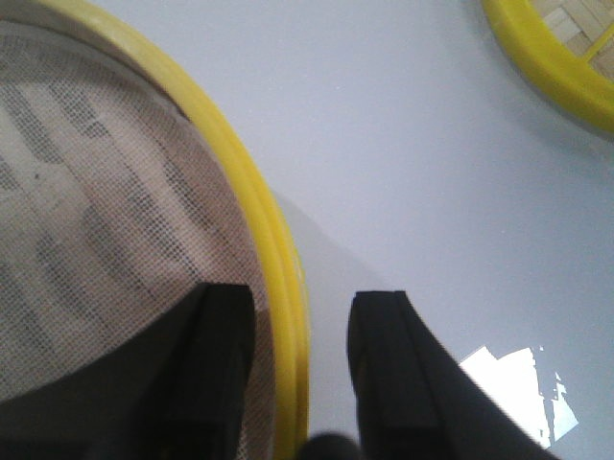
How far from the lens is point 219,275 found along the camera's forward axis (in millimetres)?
160

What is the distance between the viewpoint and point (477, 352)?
0.229 metres

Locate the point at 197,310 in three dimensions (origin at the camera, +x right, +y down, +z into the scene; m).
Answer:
(-0.023, 0.022, 0.100)

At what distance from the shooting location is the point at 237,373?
8.8 cm

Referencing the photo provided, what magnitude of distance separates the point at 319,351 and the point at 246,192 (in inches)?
4.98

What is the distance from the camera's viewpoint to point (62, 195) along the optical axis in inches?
6.65

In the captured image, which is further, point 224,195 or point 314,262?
point 314,262

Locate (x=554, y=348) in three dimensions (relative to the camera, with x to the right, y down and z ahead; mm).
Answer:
(120, 68, 230)

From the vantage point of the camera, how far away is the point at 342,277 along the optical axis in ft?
0.777

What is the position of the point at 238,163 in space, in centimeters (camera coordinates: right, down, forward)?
(-1.9, -1.3, 13.0)

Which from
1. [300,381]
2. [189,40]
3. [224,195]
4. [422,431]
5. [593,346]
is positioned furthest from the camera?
[189,40]

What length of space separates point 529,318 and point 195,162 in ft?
0.583

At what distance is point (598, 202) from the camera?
0.248 meters

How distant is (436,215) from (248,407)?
140 millimetres

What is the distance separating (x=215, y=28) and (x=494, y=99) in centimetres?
16.2

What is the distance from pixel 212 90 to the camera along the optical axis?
0.855 ft

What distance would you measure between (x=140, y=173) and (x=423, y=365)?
0.121 meters

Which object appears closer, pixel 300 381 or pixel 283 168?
pixel 300 381

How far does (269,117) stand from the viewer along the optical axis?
257 mm

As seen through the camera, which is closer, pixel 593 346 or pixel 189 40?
pixel 593 346

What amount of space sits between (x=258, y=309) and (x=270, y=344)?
0.012m

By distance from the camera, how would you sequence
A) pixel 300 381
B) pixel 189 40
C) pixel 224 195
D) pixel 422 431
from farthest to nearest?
pixel 189 40, pixel 224 195, pixel 300 381, pixel 422 431

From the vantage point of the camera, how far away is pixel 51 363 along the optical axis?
0.161 meters
